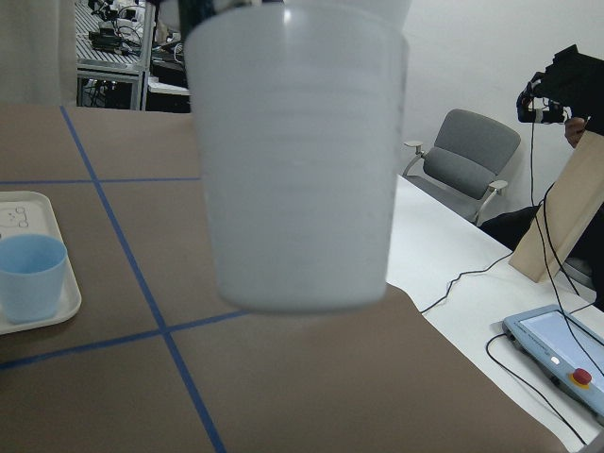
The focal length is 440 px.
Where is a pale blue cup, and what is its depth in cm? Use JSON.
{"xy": [32, 259], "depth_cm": 51.5}
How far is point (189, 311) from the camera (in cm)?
58.8
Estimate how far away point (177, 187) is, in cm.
87.6
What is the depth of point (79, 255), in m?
0.630
